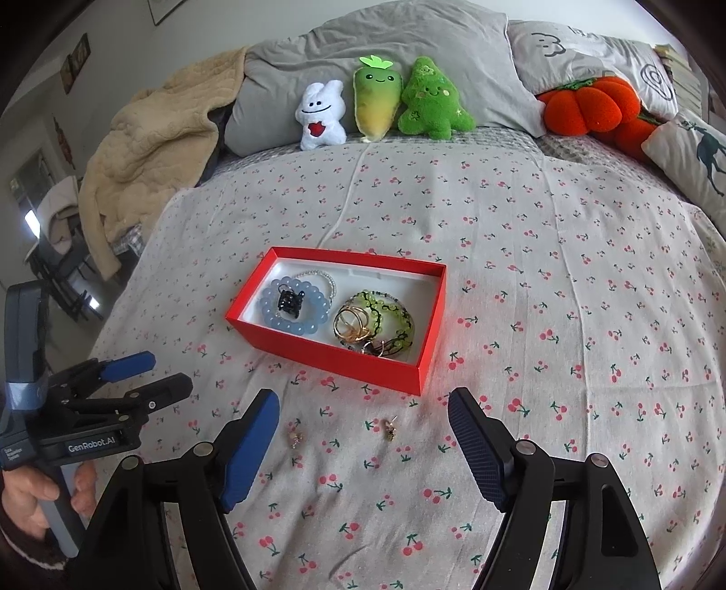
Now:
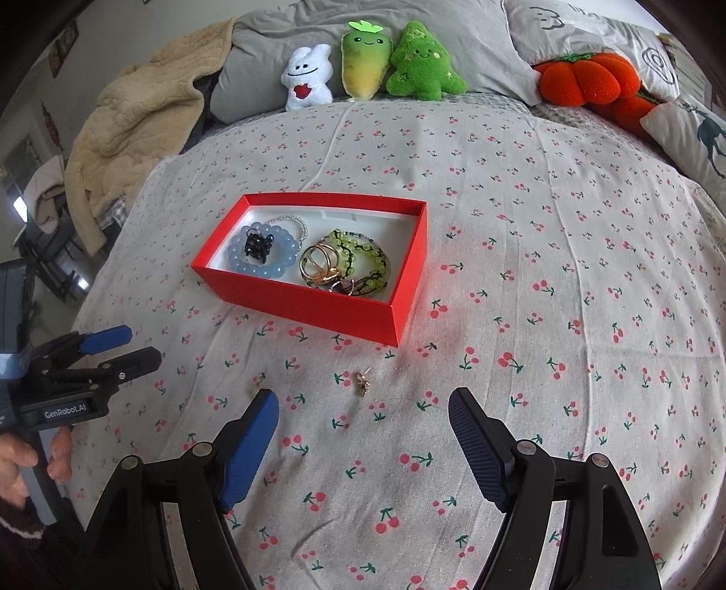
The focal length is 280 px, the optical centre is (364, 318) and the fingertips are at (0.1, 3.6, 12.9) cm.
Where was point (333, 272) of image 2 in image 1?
[364, 332]
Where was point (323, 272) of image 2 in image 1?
[354, 332]
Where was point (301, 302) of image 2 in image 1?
[333, 357]
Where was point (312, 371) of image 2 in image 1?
[345, 419]
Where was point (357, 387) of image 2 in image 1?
[385, 433]
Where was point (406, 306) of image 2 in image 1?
[428, 360]
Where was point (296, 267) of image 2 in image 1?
[328, 325]
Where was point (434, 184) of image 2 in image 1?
[450, 234]
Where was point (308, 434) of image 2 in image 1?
[342, 473]
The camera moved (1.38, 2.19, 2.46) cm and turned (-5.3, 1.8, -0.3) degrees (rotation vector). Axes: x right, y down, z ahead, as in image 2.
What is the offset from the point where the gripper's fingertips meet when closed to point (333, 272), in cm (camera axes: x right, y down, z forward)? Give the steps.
In image 1: (364, 332)
Lens distortion: small
Corrected for the turn = (364, 332) rotated by (5.3, -1.8, 0.3) degrees = (355, 306)
Disparity in y = 306 - 272 = 34 px
Pixels from centre = 306 - 318 = -12 px
Depth = (focal length × move down - pixels from centre × move ahead) / disparity = (280 × 2.19 - (-12) × 2.46) / 34 = (613.2 - (-29.52)) / 34 = 642.72 / 34 = 18.9 cm
Right of the camera = (x - centre x) × depth / focal length = (333 - 364) × 18.9 / 280 = -2.1 cm
Down from the camera = (y - centre y) × depth / focal length = (272 - 318) × 18.9 / 280 = -3.1 cm
From the fingertips = (right, down, depth) - fingertips = (-2.1, -3.1, 18.9) - (0.1, 3.6, 12.9) = (-2.2, -6.7, 6.0) cm
Would the fingertips close on that exact spot? no
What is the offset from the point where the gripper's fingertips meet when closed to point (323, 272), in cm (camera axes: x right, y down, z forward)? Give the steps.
In image 1: (354, 332)
Lens distortion: small
Corrected for the turn = (354, 332) rotated by (5.3, -1.8, 0.3) degrees = (345, 306)
Disparity in y = 306 - 272 = 34 px
Pixels from centre = 306 - 318 = -12 px
Depth = (focal length × move down - pixels from centre × move ahead) / disparity = (280 × 2.19 - (-12) × 2.46) / 34 = (613.2 - (-29.52)) / 34 = 642.72 / 34 = 18.9 cm
Right of the camera = (x - centre x) × depth / focal length = (323 - 364) × 18.9 / 280 = -2.8 cm
Down from the camera = (y - centre y) × depth / focal length = (272 - 318) × 18.9 / 280 = -3.1 cm
From the fingertips = (right, down, depth) - fingertips = (-2.8, -3.1, 18.9) - (0.1, 3.6, 12.9) = (-2.9, -6.7, 6.0) cm
Would the fingertips close on that exact spot? no
